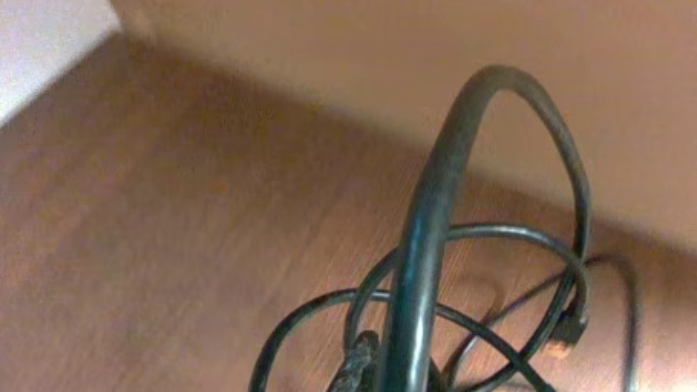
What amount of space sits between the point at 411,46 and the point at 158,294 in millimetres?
281

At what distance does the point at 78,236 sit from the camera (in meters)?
0.442

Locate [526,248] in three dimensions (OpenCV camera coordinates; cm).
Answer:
(15.1, 4.5, 41.2)

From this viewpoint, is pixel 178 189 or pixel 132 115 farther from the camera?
pixel 132 115

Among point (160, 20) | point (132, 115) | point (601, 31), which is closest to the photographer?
point (601, 31)

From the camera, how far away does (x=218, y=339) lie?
0.388m

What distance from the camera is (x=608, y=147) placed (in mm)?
362

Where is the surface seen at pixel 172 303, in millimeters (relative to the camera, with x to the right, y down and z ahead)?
(-137, 84, 405)

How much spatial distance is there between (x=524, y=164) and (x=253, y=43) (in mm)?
284

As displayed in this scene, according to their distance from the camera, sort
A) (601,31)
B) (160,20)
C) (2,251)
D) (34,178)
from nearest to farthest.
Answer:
(601,31) → (2,251) → (34,178) → (160,20)

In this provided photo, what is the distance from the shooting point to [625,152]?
35.6cm

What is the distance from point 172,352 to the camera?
0.385 meters

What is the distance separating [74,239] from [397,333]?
0.435 meters

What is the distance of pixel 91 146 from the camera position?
1.614ft

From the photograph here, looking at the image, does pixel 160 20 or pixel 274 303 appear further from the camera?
pixel 160 20

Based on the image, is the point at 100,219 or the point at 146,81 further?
the point at 146,81

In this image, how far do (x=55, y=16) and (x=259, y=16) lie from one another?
8.40 inches

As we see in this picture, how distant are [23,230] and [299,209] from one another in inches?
9.17

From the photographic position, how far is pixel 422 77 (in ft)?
1.346

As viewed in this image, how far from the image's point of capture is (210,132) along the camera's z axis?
0.495 metres

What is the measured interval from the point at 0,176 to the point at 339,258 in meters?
0.320

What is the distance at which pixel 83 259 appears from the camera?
0.430 m

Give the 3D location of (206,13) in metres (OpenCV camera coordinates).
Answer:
(-0.138, -0.180, 0.497)
